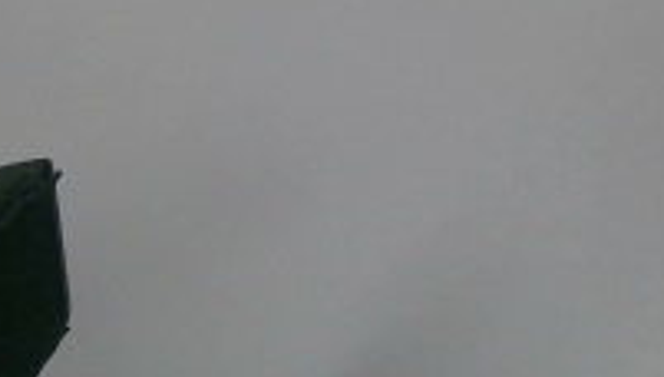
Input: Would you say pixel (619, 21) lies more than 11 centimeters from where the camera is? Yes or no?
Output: Yes
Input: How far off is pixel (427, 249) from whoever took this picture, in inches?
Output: 7.6 inches
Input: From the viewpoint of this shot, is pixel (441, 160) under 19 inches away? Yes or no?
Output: Yes
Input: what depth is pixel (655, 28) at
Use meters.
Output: 0.268 meters
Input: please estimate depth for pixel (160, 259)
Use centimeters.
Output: 18.7 centimeters
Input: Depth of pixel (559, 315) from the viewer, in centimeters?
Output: 18.0 centimeters
